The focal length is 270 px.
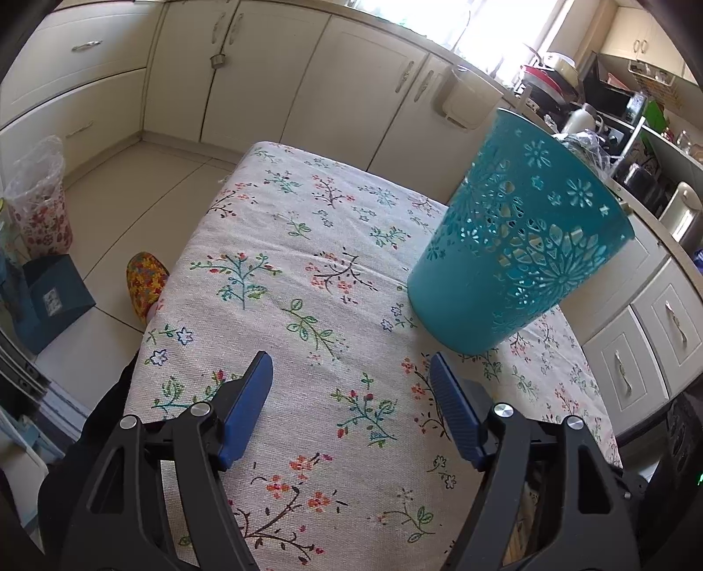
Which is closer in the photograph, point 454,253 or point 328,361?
point 328,361

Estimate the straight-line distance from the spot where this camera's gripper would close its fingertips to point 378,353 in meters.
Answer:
0.040

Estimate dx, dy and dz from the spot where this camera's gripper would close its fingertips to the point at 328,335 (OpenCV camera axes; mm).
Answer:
(-12, -5, 29)

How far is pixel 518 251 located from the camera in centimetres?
13.2

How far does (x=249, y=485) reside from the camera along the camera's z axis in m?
0.085

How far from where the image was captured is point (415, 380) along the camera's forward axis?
0.533 ft

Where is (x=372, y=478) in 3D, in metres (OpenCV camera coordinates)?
(0.012, 0.096, 0.109)

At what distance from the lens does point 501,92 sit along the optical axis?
697 mm

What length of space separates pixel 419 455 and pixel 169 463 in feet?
0.417

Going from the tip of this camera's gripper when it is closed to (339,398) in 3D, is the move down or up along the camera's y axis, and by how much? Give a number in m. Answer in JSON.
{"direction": "down", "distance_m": 0.025}

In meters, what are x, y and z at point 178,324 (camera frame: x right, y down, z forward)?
(-0.089, 0.021, 0.120)

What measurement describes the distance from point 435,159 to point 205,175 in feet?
3.007

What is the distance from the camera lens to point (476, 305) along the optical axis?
16.6 cm

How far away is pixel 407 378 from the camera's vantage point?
161 mm

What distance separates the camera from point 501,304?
0.155 metres

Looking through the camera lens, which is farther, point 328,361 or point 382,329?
point 382,329

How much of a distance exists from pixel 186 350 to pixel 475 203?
0.599 ft

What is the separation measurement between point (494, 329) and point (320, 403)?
5.07 inches

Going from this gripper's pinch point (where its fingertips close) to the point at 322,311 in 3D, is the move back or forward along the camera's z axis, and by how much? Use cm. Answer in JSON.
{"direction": "forward", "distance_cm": 3.8}

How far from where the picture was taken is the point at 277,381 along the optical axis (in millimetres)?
126

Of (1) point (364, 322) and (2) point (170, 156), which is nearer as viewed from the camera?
(1) point (364, 322)

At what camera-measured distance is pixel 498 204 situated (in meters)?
0.133

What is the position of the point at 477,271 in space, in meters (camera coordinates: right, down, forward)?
(0.080, -0.008, 0.156)

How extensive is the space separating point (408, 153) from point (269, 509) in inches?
42.93

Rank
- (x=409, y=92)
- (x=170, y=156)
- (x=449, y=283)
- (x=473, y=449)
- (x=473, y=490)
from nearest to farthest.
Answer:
(x=473, y=449)
(x=473, y=490)
(x=449, y=283)
(x=409, y=92)
(x=170, y=156)

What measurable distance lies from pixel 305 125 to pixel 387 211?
823 mm

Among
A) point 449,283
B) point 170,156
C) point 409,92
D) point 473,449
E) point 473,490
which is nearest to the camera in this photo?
point 473,449
